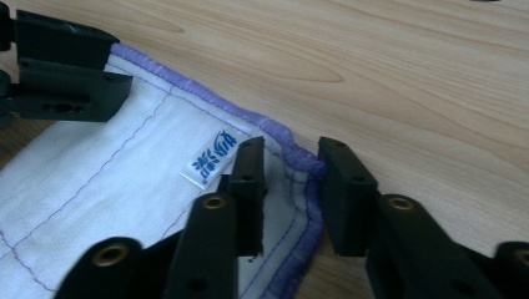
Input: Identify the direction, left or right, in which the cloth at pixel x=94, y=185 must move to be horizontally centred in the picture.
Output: Right
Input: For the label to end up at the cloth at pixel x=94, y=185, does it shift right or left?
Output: Left
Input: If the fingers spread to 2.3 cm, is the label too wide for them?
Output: No
